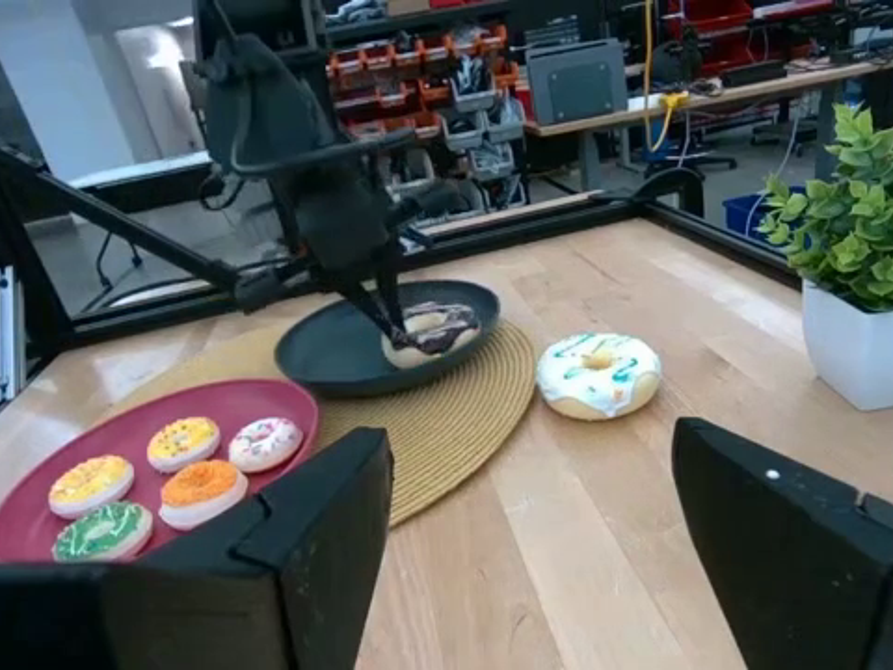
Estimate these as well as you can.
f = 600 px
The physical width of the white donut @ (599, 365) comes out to 7.8 cm.
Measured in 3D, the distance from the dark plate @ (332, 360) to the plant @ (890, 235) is 41.2 cm.
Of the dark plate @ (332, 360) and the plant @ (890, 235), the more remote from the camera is the dark plate.
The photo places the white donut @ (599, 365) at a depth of 39.7 cm.
